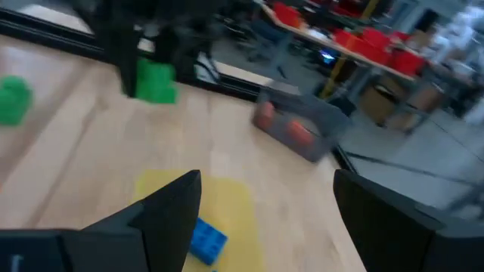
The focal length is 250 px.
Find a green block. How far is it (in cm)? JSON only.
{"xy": [155, 84], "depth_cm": 24.7}
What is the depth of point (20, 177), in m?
0.266
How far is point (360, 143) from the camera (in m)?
2.635
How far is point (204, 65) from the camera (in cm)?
58.9
